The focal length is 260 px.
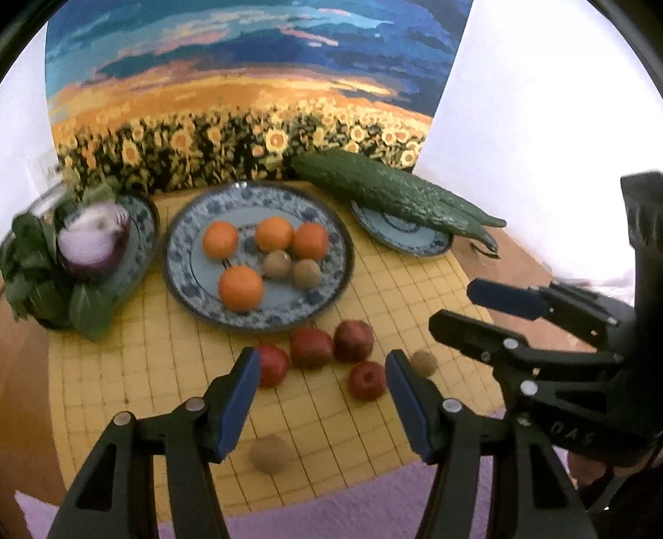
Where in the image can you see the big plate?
(332, 234)

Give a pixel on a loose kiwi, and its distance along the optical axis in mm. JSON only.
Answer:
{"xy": [271, 455], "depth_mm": 127}

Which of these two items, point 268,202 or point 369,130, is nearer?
point 268,202

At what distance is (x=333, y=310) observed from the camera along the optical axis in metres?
0.224

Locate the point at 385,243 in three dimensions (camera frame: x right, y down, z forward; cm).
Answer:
(5.7, -2.7, 27.3)

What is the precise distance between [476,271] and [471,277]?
0.019 meters

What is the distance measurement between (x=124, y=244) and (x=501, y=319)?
421 millimetres

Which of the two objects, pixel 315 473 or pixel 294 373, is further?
pixel 294 373

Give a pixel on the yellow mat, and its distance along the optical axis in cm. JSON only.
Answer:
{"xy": [162, 379], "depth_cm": 15.1}

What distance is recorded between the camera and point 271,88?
0.737 feet

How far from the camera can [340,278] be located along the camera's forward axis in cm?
22.6

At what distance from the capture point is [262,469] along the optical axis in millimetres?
122

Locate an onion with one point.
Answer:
(96,240)

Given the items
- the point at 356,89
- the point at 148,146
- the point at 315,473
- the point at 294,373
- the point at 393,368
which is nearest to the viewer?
the point at 393,368

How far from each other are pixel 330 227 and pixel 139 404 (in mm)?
237

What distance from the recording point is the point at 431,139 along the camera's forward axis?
36.7 cm

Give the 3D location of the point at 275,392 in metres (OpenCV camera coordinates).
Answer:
(-0.040, 0.089, 0.172)

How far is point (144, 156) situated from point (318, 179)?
203 mm

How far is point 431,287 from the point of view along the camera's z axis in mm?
270

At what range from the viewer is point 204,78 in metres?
0.187

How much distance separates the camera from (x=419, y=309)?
9.77 inches
